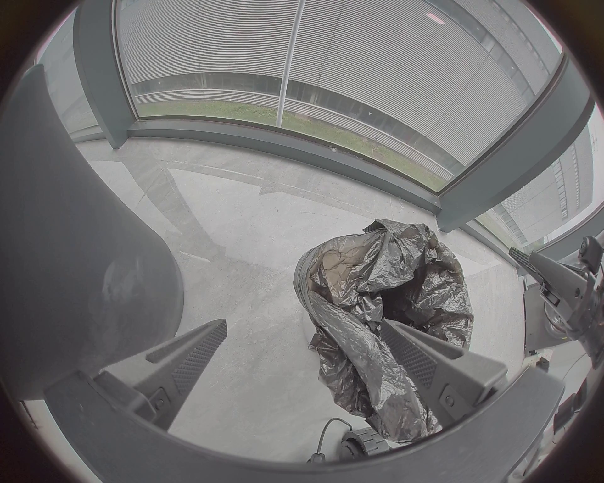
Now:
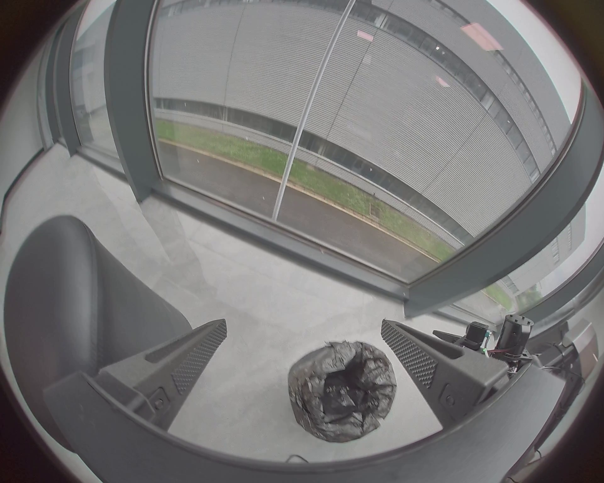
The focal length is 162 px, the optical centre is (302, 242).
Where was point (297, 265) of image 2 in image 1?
[304, 168]
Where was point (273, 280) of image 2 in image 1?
[276, 184]
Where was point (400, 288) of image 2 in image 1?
[430, 196]
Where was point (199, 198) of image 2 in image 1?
[178, 121]
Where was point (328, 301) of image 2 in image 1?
[350, 205]
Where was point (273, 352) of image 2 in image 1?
[287, 272]
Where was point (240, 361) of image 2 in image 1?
[241, 289]
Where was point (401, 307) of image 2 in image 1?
[434, 219]
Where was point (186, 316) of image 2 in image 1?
[169, 246]
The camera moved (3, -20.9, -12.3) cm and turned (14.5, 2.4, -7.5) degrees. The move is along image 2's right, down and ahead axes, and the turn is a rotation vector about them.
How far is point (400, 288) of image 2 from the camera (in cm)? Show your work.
Same point in image 1: (430, 196)
Lens distortion: too large to triangulate
Depth: about 73.1 cm
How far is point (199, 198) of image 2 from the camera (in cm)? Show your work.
Same point in image 1: (178, 121)
Lens distortion: too large to triangulate
Depth: about 66.3 cm
